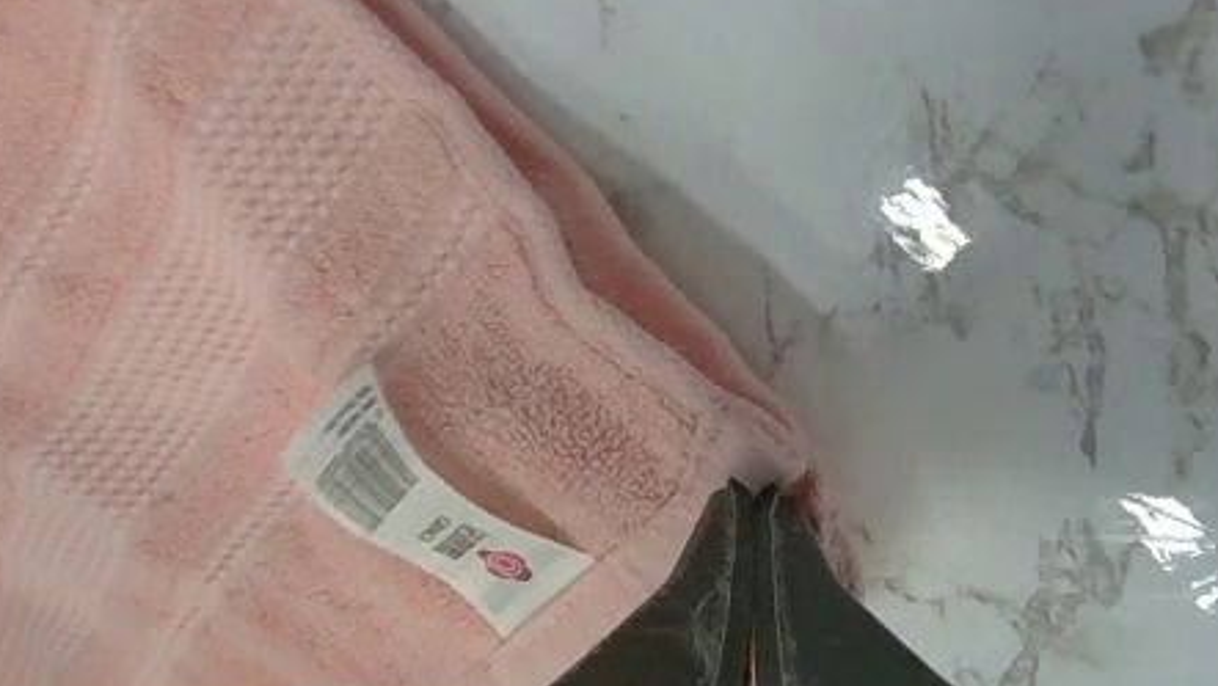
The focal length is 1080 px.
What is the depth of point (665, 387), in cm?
15.6
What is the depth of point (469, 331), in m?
0.17
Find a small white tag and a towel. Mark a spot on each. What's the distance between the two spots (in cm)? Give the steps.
Small white tag: at (354, 461), depth: about 18.3 cm
Towel: at (208, 191), depth: about 17.8 cm
Offset in the image plane: about 5.1 cm
Depth offset = 18.3 - 17.8 = 0.5 cm
Straight-line distance = sqrt(offset in the image plane^2 + depth offset^2) = sqrt(5.1^2 + 0.5^2) = 5.1 cm
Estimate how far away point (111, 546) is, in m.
0.23
